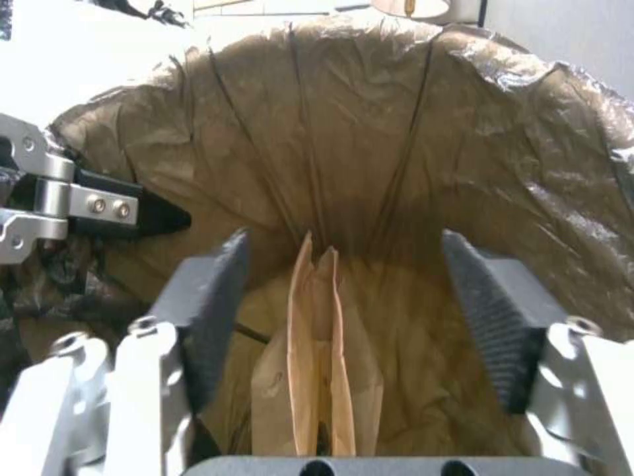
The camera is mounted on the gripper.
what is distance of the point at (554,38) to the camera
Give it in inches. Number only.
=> 44.6
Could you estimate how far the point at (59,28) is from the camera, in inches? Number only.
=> 22.9
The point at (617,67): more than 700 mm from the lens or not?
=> Yes
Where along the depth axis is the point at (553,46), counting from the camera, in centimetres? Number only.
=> 114.1
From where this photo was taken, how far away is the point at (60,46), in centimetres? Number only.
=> 58.3
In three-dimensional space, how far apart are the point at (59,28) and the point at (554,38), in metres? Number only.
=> 1.448
